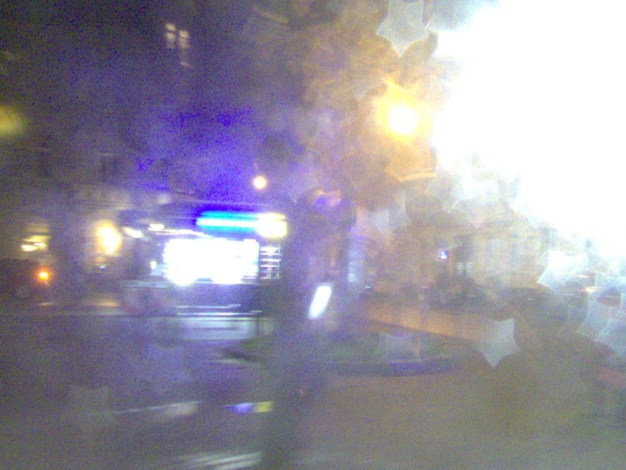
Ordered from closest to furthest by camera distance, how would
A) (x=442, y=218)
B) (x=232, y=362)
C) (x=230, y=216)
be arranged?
(x=232, y=362) < (x=230, y=216) < (x=442, y=218)

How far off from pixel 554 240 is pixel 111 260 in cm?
2265

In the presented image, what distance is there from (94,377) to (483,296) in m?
27.2

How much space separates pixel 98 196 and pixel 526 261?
22314 mm

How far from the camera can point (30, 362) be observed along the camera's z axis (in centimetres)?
922

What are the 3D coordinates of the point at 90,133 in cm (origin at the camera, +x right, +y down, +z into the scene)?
(-1144, -498, 3544)

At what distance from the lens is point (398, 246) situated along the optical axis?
4997cm

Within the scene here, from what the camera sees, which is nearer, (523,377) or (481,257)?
(523,377)

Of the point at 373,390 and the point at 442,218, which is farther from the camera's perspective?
the point at 442,218

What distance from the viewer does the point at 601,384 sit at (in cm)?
709

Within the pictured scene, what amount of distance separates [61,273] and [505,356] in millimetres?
28418

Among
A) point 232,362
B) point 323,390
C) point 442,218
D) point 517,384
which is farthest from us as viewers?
point 442,218

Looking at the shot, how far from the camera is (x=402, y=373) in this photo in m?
9.20

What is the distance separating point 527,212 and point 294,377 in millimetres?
28734

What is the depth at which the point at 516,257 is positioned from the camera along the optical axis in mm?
36053

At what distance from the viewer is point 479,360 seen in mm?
10679

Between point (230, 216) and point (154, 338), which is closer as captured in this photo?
point (154, 338)

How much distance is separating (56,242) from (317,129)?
33.4m

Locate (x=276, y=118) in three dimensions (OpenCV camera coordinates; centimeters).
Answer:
(-22, -67, 413)

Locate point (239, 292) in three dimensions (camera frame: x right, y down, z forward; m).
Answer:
(-2.10, 1.58, 19.27)

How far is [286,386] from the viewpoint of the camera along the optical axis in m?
8.01

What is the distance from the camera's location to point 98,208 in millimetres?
35429

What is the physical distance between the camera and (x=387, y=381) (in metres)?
8.60
